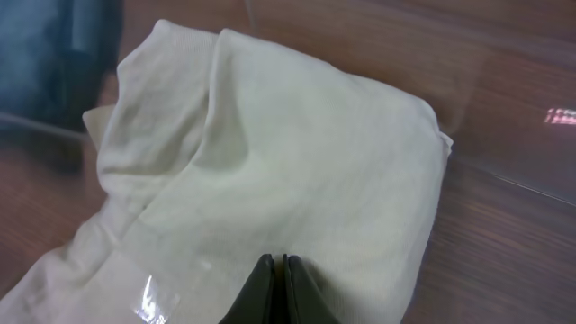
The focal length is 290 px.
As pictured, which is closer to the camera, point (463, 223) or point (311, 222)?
point (311, 222)

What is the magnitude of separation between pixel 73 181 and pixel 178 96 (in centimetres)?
14.0

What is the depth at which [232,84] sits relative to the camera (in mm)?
109

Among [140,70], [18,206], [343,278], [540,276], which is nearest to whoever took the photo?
[343,278]

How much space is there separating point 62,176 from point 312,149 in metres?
0.192

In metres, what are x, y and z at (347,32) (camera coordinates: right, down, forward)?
(0.041, -0.085, 0.192)

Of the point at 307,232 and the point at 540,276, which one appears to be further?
the point at 540,276

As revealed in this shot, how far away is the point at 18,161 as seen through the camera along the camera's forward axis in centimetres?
20.8

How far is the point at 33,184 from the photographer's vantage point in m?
0.203

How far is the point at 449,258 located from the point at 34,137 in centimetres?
28.5

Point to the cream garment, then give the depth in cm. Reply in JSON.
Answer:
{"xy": [271, 154], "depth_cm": 10.7}

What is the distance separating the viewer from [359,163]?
0.326 ft

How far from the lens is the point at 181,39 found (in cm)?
11.4

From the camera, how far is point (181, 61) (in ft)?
0.370

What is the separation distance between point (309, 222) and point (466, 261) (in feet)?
0.362

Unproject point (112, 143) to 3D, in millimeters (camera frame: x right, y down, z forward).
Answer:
(-70, -7, 118)

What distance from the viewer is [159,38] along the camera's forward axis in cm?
11.5

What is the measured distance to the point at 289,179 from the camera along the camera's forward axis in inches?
4.06
